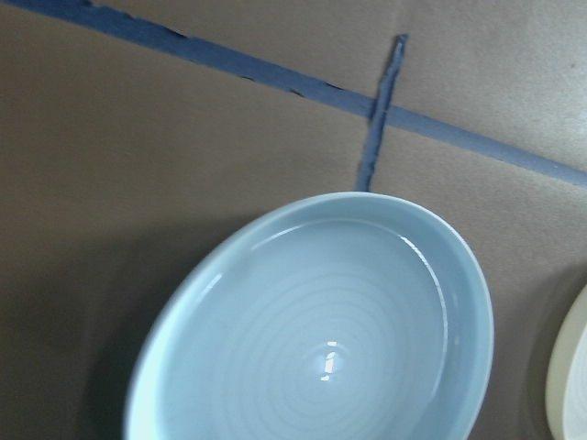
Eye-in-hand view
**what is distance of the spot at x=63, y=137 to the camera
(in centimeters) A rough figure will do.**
15 cm

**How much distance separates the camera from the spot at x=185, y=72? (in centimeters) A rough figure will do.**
17 cm

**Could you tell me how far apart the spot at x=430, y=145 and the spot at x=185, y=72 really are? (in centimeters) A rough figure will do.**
13 cm

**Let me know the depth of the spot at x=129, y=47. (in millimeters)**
158 mm

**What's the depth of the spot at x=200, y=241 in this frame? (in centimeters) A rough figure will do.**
18 cm

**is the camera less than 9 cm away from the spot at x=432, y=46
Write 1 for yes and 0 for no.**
0

